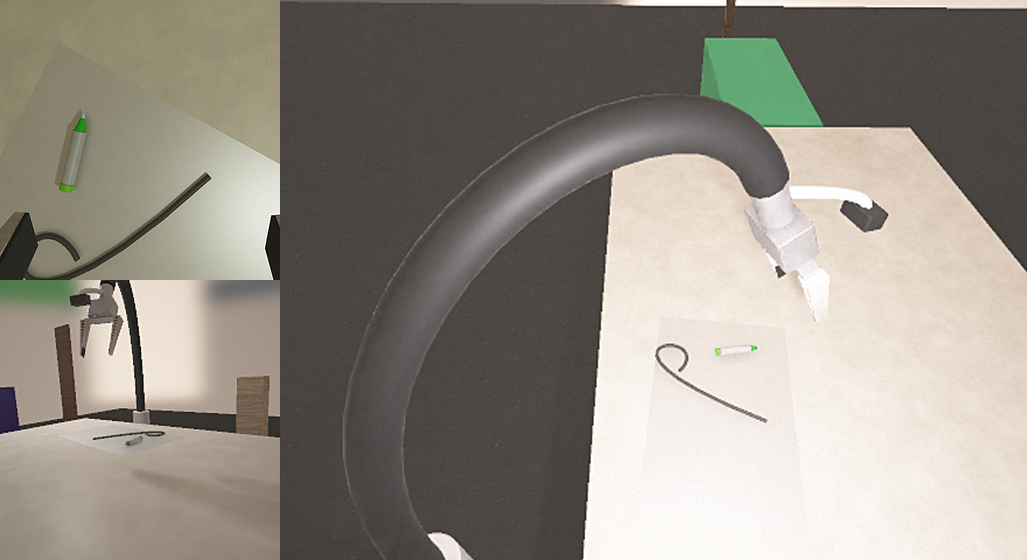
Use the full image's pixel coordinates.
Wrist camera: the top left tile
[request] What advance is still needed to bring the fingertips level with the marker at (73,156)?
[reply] 22.2 centimeters
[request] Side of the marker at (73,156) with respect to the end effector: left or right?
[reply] Left
